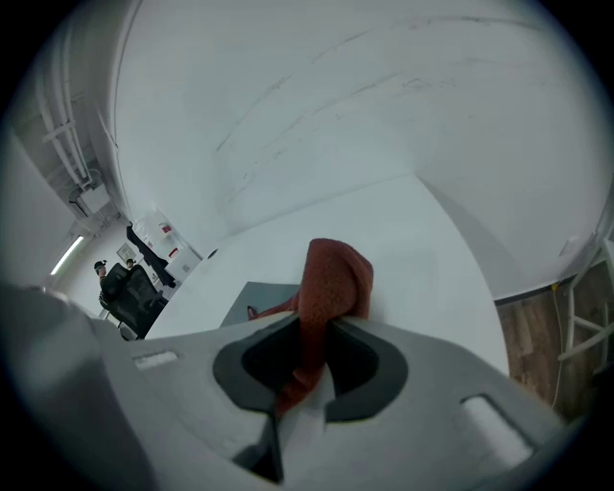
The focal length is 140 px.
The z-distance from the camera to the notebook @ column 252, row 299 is 8.7 in.
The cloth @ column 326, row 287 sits 4.0 in from the camera.
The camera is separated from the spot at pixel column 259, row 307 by 8.0 in.
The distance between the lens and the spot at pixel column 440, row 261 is 5.0 in.
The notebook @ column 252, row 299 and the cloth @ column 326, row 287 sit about 6.7 in from each other.
